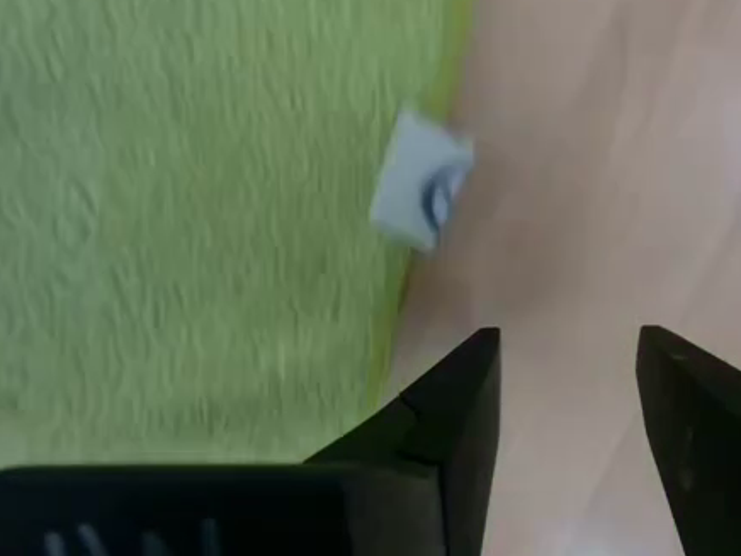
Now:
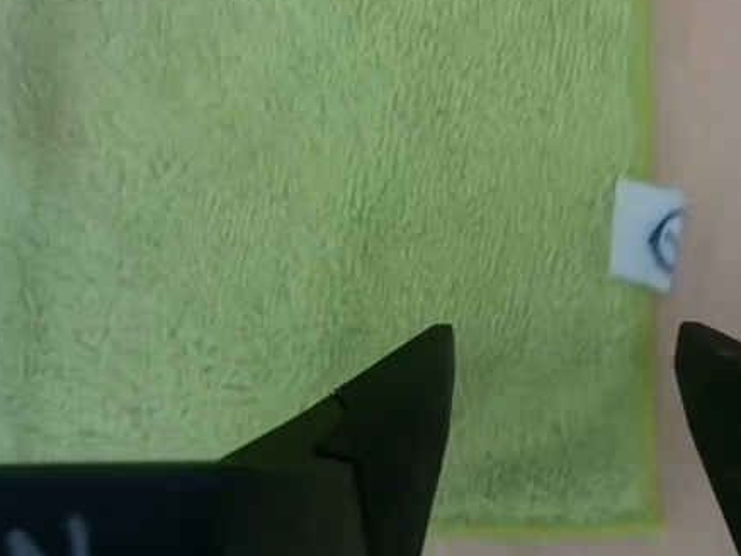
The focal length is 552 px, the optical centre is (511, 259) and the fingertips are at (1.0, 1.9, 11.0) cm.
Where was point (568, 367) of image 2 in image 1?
[296, 312]
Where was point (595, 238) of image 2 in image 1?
[360, 173]
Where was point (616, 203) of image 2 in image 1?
[393, 137]
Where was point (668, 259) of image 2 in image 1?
[440, 217]
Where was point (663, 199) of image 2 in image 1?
[449, 151]
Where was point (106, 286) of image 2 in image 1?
out of view
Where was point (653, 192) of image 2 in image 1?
[440, 140]
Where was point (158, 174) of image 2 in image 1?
out of view
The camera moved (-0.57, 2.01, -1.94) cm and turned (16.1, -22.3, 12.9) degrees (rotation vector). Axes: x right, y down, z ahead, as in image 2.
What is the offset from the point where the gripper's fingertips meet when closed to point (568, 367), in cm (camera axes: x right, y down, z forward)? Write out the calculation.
In image 1: (296, 312)
Lens distortion: small
Without the rotation = (296, 312) rotated by (-16.1, 22.3, -12.9) degrees = (548, 493)
Parallax in y = 493 - 367 = 126 px
Pixels from centre = 493 - 259 = 234 px
Depth = (focal length * move down - pixels from centre * move ahead) / parallax = (552 * 2.01 - 234 * (-1.94)) / 126 = (1109.52 - (-453.96)) / 126 = 1563.48 / 126 = 12.4 cm
Right of the camera = (x - centre x) * depth / focal length = (568 - 511) * 12.4 / 552 = 1.3 cm
Down from the camera = (y - centre y) * depth / focal length = (367 - 259) * 12.4 / 552 = 2.4 cm
Offset = (right, down, depth) - fingertips = (1.3, 2.4, 12.4) - (1.0, 1.9, 11.0) = (0.3, 0.5, 1.4) cm
Between the fingers? maybe
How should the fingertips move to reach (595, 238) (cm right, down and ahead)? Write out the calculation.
In image 1: (360, 173)
Lens distortion: small
Without the rotation = (360, 173) rotated by (-16.1, 22.3, -12.9) degrees = (581, 341)
Parallax in y = 341 - 238 = 103 px
Pixels from centre = 341 - 259 = 82 px
Depth = (focal length * move down - pixels from centre * move ahead) / parallax = (552 * 2.01 - 82 * (-1.94)) / 103 = (1109.52 - (-159.08)) / 103 = 1268.6 / 103 = 12.3 cm
Right of the camera = (x - centre x) * depth / focal length = (595 - 511) * 12.3 / 552 = 1.9 cm
Down from the camera = (y - centre y) * depth / focal length = (238 - 259) * 12.3 / 552 = -0.5 cm
Offset = (right, down, depth) - fingertips = (1.9, -0.5, 12.3) - (1.0, 1.9, 11.0) = (0.9, -2.4, 1.3) cm
Between the fingers? no
